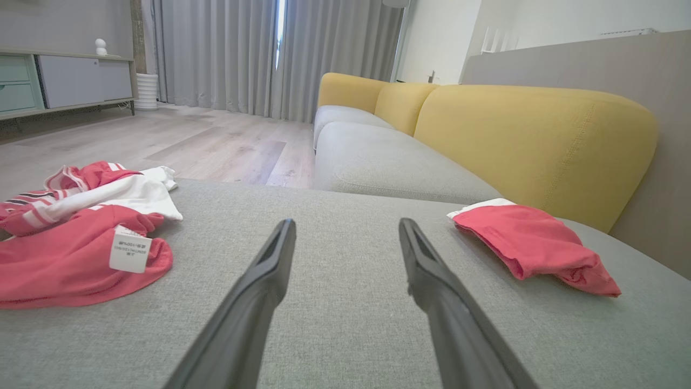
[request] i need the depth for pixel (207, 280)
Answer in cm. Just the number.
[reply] 23.9
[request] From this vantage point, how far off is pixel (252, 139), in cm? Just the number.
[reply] 234.1
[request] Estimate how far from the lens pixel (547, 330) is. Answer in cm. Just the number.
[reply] 25.0
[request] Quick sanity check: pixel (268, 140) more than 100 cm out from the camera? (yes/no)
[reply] Yes
